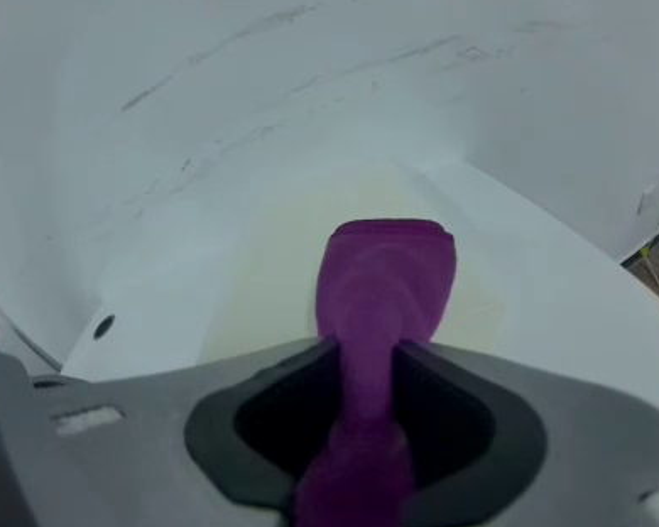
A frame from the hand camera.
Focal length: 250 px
Estimate, in the real 3D scene, the distance from the spot at pixel 377,156 to the spot at pixel 210,105. (Unit: inches) Leave out the unit. 11.1
For the log: distance between the spot at pixel 355,27 and the spot at pixel 188,266 (inches)? Leave out the unit. 20.8
What distance is the spot at pixel 220,27 from the camera at (inches)? Leave out the unit. 10.2
Find the depth of the spot at pixel 225,43. (Unit: inches) Leave out the unit. 10.8
I want to know how far the spot at pixel 315,34 is from the camera. (Unit: inches) Leave out the unit. 10.8
Can you tell how far the spot at pixel 188,266 is from the camera (inches)? Leave out the unit. 20.0
Determine whether the spot at pixel 377,156 or the spot at pixel 355,27 is closer to the camera. spot at pixel 355,27
